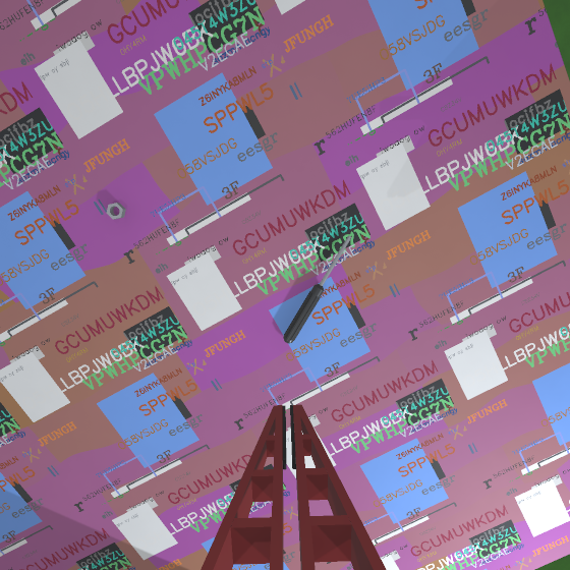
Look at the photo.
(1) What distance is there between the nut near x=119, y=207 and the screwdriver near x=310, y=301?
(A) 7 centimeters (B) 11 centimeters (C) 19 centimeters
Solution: C
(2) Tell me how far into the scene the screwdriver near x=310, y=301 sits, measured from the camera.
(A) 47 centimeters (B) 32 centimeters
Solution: B
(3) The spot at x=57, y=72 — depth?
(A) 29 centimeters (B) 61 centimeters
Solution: A
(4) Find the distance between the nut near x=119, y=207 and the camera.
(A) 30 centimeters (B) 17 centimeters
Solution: A
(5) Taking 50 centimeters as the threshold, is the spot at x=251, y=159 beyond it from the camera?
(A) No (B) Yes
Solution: A
